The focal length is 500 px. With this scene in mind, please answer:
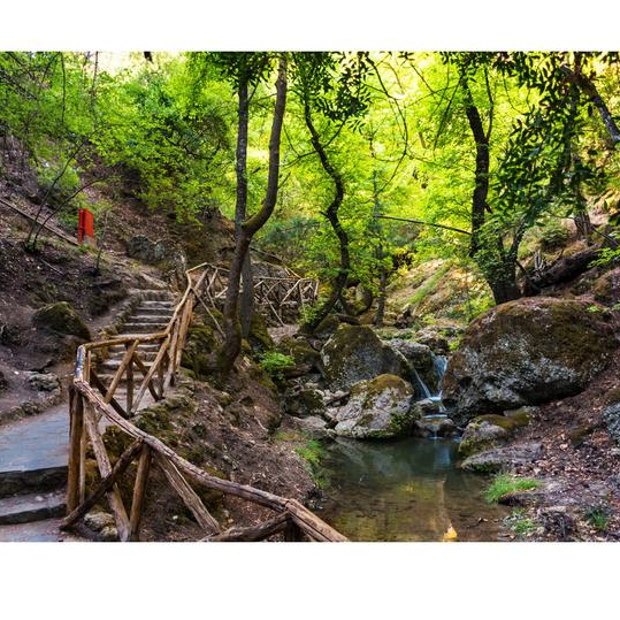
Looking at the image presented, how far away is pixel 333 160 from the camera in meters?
9.66

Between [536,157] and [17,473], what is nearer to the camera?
[536,157]

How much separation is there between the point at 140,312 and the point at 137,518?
5494mm

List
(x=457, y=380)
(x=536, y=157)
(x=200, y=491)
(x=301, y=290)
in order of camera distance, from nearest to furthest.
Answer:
(x=536, y=157) < (x=200, y=491) < (x=457, y=380) < (x=301, y=290)

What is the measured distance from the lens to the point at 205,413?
5405mm

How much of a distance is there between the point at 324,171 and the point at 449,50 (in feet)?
21.1

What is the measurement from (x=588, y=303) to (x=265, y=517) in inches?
210

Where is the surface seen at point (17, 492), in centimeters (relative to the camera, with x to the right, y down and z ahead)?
(-196, 123, 347)

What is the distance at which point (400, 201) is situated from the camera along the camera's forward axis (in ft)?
36.2

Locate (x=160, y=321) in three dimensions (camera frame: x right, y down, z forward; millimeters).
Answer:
(-2269, 171, 7670)

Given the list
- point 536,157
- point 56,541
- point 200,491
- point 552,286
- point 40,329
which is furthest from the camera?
point 552,286

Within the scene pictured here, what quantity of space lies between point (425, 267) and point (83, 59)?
1223 cm

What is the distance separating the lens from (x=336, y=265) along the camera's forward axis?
1165 centimetres

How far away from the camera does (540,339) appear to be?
640 centimetres

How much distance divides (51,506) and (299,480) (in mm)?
2650

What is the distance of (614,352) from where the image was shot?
6.27 m

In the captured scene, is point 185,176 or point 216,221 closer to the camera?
point 185,176

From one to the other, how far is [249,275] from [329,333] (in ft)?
15.2

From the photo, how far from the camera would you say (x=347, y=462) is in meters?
6.66

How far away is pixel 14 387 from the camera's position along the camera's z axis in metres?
5.25

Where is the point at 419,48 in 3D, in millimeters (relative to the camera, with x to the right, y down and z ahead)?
(805, -1925, 3575)

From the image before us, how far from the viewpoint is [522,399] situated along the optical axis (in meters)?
6.49

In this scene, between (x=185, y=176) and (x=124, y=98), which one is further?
(x=185, y=176)
